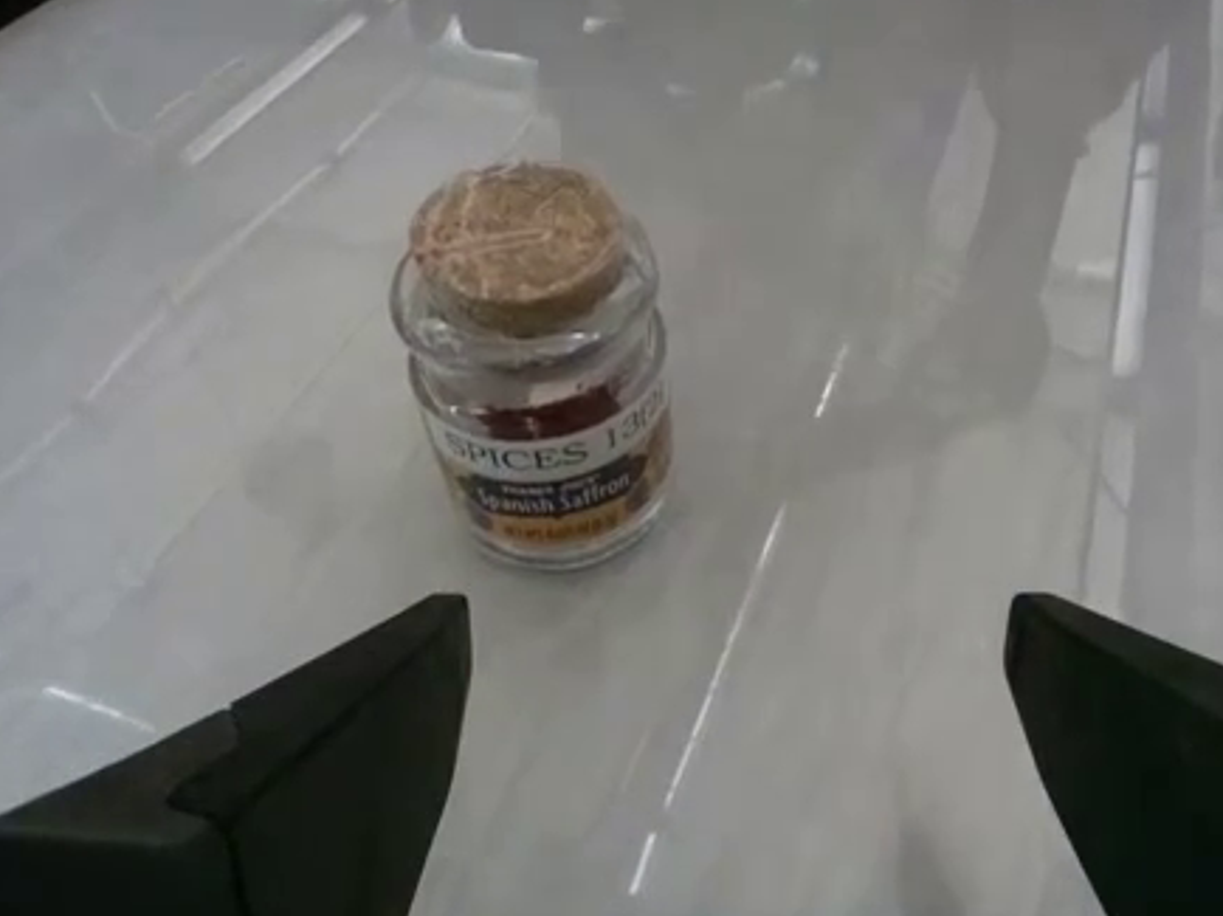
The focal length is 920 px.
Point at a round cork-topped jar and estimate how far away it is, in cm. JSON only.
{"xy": [522, 302], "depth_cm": 11.8}
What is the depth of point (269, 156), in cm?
25.7
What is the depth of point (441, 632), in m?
0.095
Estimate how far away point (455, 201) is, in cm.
12.9
